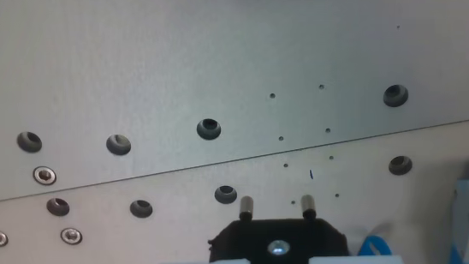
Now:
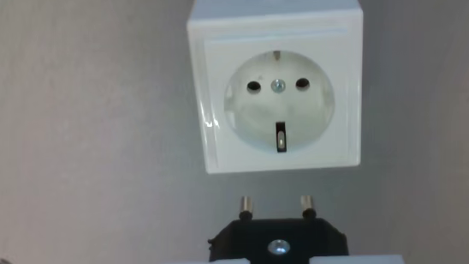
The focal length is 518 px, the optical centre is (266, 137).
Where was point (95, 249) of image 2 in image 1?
[175, 107]
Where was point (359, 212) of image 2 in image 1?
[349, 12]
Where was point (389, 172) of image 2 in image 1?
out of view
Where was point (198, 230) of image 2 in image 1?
[239, 67]
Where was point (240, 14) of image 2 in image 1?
out of view
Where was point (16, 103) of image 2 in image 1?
[89, 9]
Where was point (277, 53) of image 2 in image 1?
out of view
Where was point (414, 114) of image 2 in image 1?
out of view
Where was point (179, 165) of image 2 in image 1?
[209, 20]
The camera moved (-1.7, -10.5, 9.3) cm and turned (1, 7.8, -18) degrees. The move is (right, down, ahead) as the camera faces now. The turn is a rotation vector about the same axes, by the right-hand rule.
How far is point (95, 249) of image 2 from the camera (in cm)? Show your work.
In image 1: (175, 107)
Lens distortion: small
With the camera's turn undone = (175, 107) rotated by (-1, -7.8, 18) degrees = (114, 76)
Parallax in y = 76 − 249 = -173 px
Pixels from centre = 76 − 137 = -61 px
Depth = (focal length × move down − pixels from centre × move ahead) ÷ parallax = (518 × (-10.5) − (-61) × 9.3) ÷ (-173) = (-5439 − (-567.3)) ÷ (-173) = -4871.7 ÷ (-173) = 28.2 cm
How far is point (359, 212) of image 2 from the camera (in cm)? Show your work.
In image 1: (349, 12)
Lens distortion: small
With the camera's turn undone = (349, 12) rotated by (-1, -7.8, 18) degrees = (311, 44)
Parallax in y = 44 − 212 = -168 px
Pixels from centre = 44 − 137 = -93 px
Depth = (focal length × move down − pixels from centre × move ahead) ÷ parallax = (518 × (-10.5) − (-93) × 9.3) ÷ (-168) = (-5439 − (-864.9)) ÷ (-168) = -4574.1 ÷ (-168) = 27.2 cm
